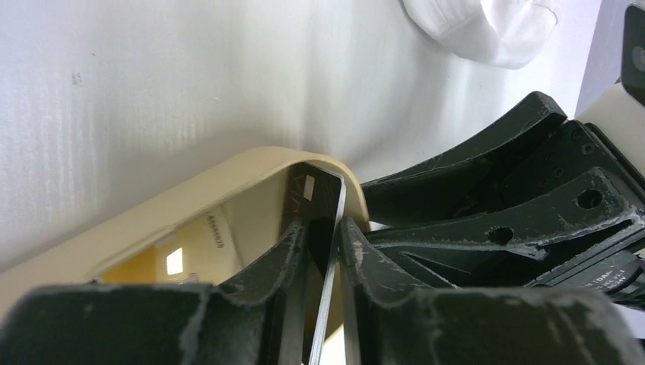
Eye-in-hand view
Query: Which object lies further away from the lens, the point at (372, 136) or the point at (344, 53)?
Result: The point at (372, 136).
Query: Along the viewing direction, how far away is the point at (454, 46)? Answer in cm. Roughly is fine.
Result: Approximately 23 cm.
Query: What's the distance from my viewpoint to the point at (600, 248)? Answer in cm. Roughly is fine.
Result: Approximately 12 cm.
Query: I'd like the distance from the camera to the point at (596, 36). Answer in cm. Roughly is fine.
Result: Approximately 50 cm.
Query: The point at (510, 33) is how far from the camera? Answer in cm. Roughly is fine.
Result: Approximately 26 cm.
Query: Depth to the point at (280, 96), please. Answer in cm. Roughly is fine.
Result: Approximately 17 cm.
